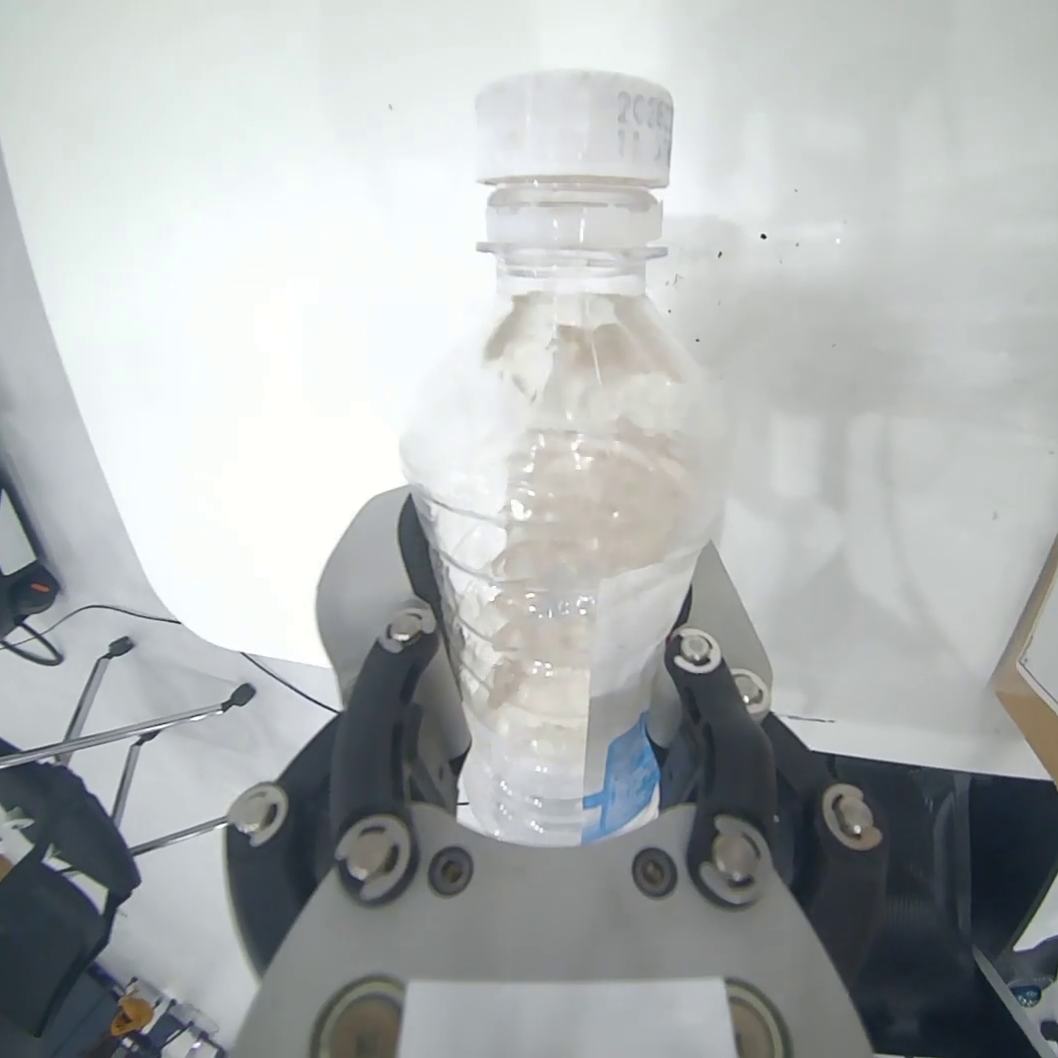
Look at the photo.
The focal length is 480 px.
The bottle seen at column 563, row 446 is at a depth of 3 in.
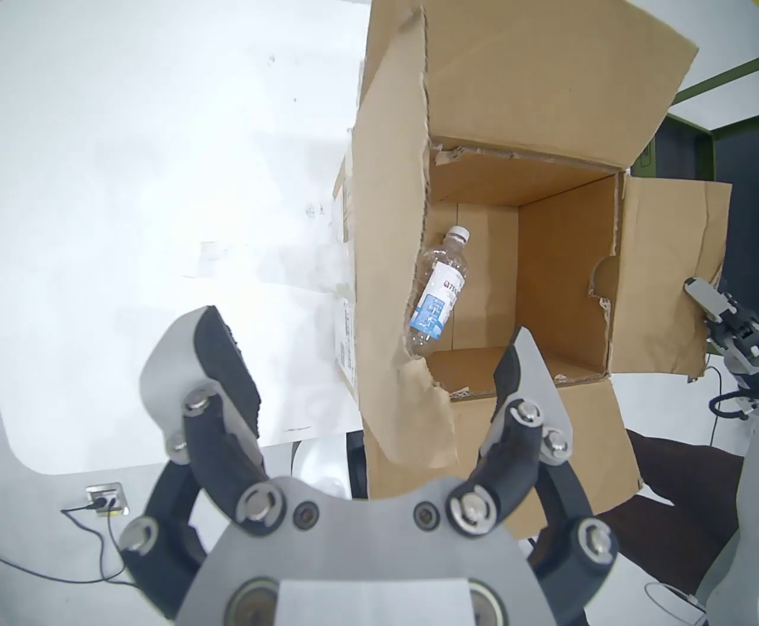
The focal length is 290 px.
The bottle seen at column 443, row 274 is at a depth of 14 in.
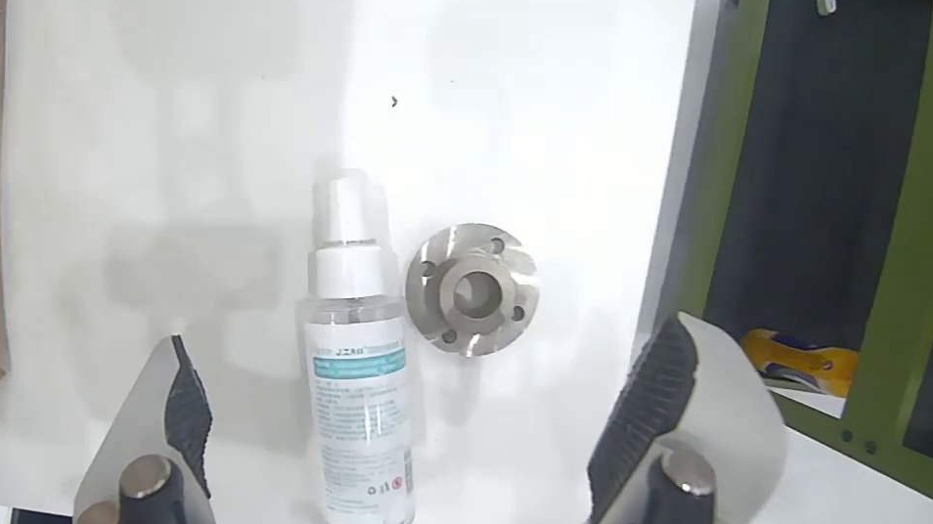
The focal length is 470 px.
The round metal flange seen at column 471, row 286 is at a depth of 7 in.
